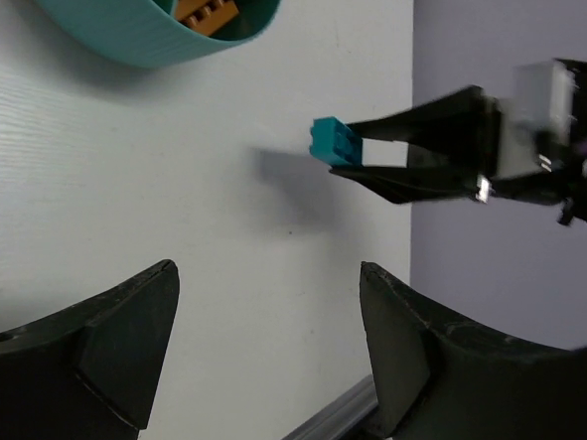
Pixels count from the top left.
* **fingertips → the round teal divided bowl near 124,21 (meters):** 0.147
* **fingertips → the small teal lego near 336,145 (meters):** 0.200
